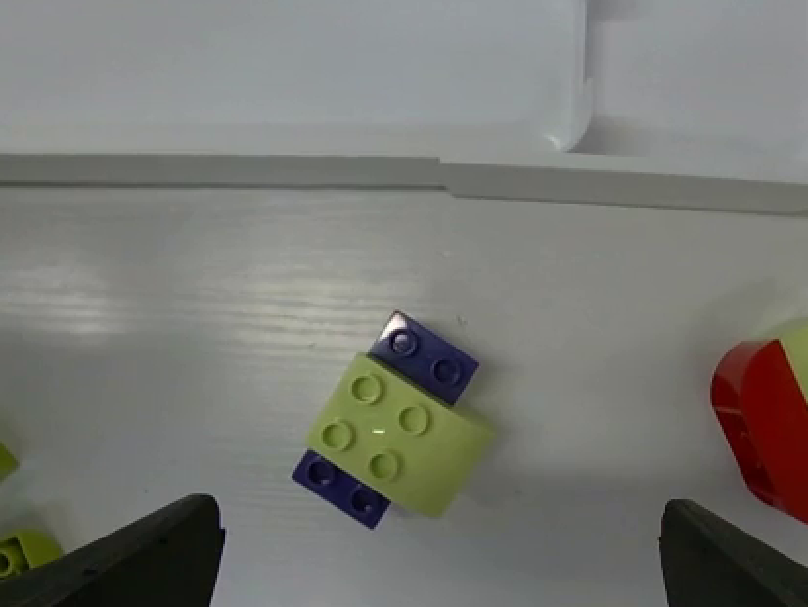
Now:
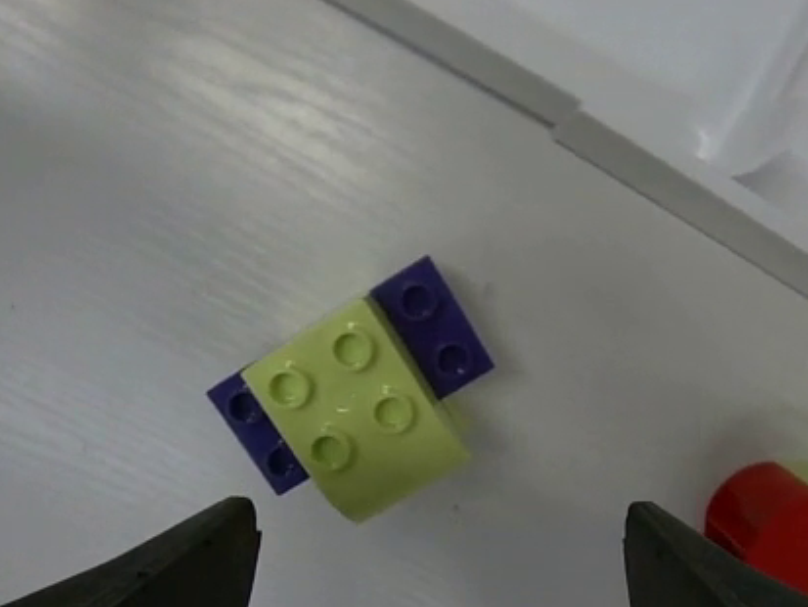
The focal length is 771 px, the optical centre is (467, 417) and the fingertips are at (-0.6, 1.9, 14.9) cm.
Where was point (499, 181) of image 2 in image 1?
[430, 242]
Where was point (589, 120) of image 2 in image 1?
[452, 166]
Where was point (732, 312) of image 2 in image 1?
[646, 247]
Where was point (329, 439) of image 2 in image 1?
[378, 457]
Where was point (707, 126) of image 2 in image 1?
[553, 131]
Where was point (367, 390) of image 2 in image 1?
[389, 411]
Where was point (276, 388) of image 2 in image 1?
[328, 438]
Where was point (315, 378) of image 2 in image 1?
[351, 421]
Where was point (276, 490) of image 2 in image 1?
[368, 525]
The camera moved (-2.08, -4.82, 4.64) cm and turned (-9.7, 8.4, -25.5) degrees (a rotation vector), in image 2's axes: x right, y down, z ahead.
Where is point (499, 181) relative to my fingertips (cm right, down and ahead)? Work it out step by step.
Same point in image 1: (430, 242)
Lens distortion: small
With the camera's turn undone = (430, 242) rotated by (9.7, -8.4, 25.5) degrees = (428, 75)
Shift in y = 75 - 181 = -106 px
Pixels from centre = 75 - 417 = -342 px
Depth = (focal length * move down - pixels from centre * move ahead) / shift = (771 * (-4.82) - (-342) * 4.64) / (-106) = (-3716.22 - (-1586.88)) / (-106) = -2129.34 / (-106) = 20.1 cm
Right of the camera = (x - centre x) * depth / focal length = (499 - 467) * 20.1 / 771 = 0.8 cm
Down from the camera = (y - centre y) * depth / focal length = (181 - 417) * 20.1 / 771 = -6.2 cm
Offset = (right, down, depth) - fingertips = (0.8, -6.2, 20.1) - (-0.6, 1.9, 14.9) = (1.4, -8.1, 5.2) cm
Is that point where the fingertips would close? no
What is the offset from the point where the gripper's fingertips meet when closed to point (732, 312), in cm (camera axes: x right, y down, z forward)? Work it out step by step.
Same point in image 1: (646, 247)
Lens distortion: small
With the camera's turn undone = (646, 247) rotated by (9.7, -8.4, 25.5) degrees = (623, 188)
Shift in y = 188 - 312 = -124 px
Pixels from centre = 188 - 417 = -229 px
Depth = (focal length * move down - pixels from centre * move ahead) / shift = (771 * (-4.82) - (-229) * 4.64) / (-124) = (-3716.22 - (-1062.56)) / (-124) = -2653.66 / (-124) = 21.4 cm
Right of the camera = (x - centre x) * depth / focal length = (732 - 467) * 21.4 / 771 = 7.4 cm
Down from the camera = (y - centre y) * depth / focal length = (312 - 417) * 21.4 / 771 = -2.9 cm
Offset = (right, down, depth) - fingertips = (7.4, -2.9, 21.4) - (-0.6, 1.9, 14.9) = (8.0, -4.8, 6.5) cm
Is that point where the fingertips would close? no
